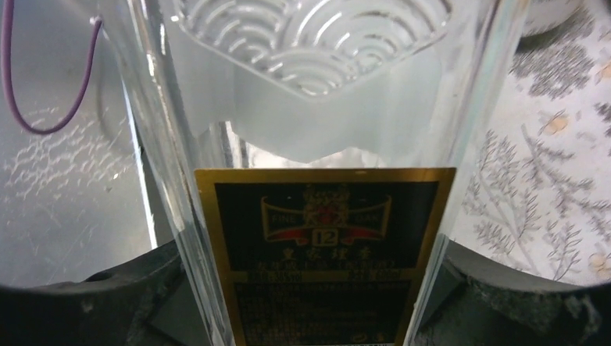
Pixel (x=582, y=44) — depth?
It's roughly 26.2 centimeters from the lens.
Now determine: pixel (x=480, y=314) or pixel (x=476, y=169), which is farther from the camera?
pixel (x=476, y=169)
Measure how far pixel (x=522, y=119) and pixel (x=113, y=257) are from each other.
Roughly 45.1 centimeters.
distance from camera to pixel (x=375, y=254)?
About 6.7 centimeters.
Can you tell me whether pixel (x=522, y=119) or pixel (x=113, y=257) is closer to the camera?
Pixel (x=522, y=119) is closer to the camera.
Could you estimate how far pixel (x=490, y=273) is from the camera?
7.3 centimeters, roughly.
